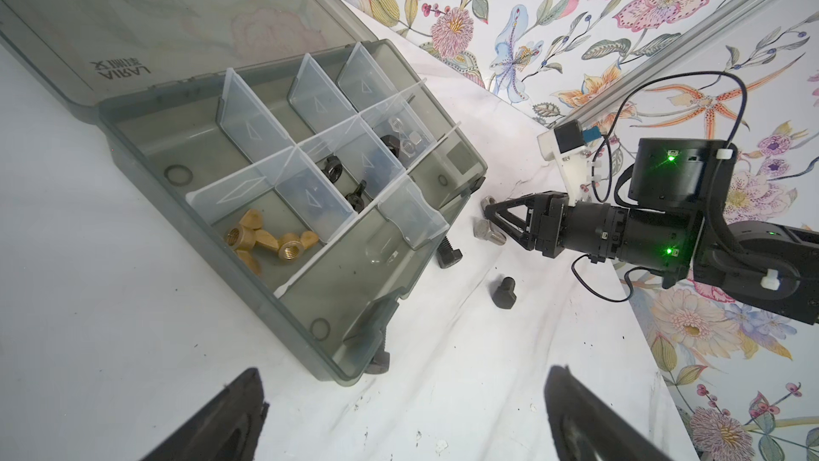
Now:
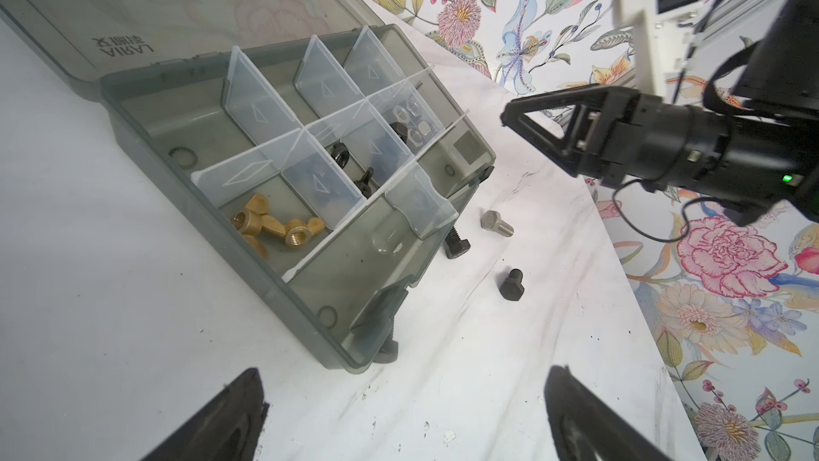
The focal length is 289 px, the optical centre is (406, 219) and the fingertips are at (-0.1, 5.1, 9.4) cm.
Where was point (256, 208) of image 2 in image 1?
[250, 224]
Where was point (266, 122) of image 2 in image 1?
[259, 139]
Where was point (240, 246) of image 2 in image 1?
[233, 262]
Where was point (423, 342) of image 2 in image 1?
[415, 353]
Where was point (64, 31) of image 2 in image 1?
[63, 56]
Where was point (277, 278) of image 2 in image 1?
[269, 293]
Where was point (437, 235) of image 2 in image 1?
[429, 246]
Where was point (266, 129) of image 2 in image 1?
[259, 146]
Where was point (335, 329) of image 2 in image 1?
[327, 341]
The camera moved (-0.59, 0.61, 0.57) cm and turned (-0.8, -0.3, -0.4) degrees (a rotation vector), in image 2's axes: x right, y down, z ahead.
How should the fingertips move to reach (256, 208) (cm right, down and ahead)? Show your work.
Same point in image 1: (250, 224)
Lens distortion: small, but non-square pixels can throw off triangulation
Depth: about 20.1 cm
Right of the camera = (x - centre x) * depth / focal length = (256 - 406) * 20.1 / 289 = -10.4 cm
Down from the camera = (y - centre y) * depth / focal length = (208 - 219) * 20.1 / 289 = -0.8 cm
Offset = (right, down, depth) - fingertips = (-10.4, -0.8, 20.1) - (-0.1, 5.1, 9.4) = (-10.3, -5.9, 10.7) cm
Between the fingers? no
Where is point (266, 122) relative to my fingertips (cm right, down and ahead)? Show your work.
Same point in image 1: (259, 139)
Lens distortion: small, but non-square pixels can throw off triangulation
Depth: about 20.7 cm
Right of the camera: about -10.0 cm
Down from the camera: about -6.5 cm
Offset = (right, down, depth) - fingertips = (-10.0, -6.5, 20.7) - (-0.1, 5.1, 9.4) = (-9.9, -11.6, 11.3) cm
Between the fingers? no
